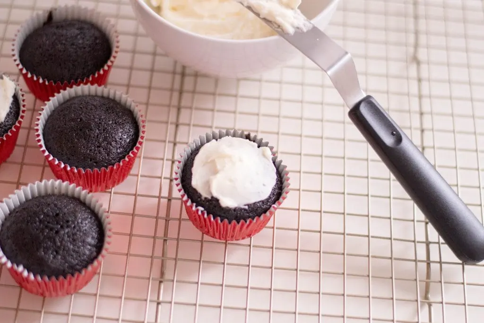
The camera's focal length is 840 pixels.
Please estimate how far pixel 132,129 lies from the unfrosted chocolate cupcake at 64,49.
7.2 cm.
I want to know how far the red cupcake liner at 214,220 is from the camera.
50.2 cm.
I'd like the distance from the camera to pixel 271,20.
52.0 cm.
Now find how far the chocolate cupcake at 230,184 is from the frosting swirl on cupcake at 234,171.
0.8 cm.
